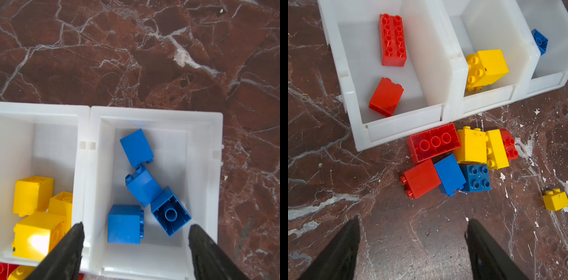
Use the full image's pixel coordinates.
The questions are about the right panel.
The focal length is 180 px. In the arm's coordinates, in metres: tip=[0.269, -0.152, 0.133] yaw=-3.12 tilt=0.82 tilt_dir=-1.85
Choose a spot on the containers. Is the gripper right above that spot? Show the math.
Containers: at (432, 61)
Where the gripper would land: (379, 208)
Error right in the image ~ 0.048 m
Error up in the image ~ 0.158 m
Image right, in the arm's axes = (cos(yaw), sin(yaw)) = (cos(-3.12), sin(-3.12)) = (-1.000, -0.022)
Image up, in the arm's axes = (-sin(yaw), cos(yaw)) = (0.022, -1.000)
Move = error right * image right + error up * image up = 0.048 * (-1.000, -0.022) + 0.158 * (0.022, -1.000) = (-0.045, -0.159) m
Target = tip + move = (0.269, -0.152) + (-0.045, -0.159) = (0.224, -0.311) m
Length of the move = sqrt((-0.045)**2 + (-0.159)**2) = 0.165 m
Lined up (within 0.02 m)? 0.165 >= 0.02, so no
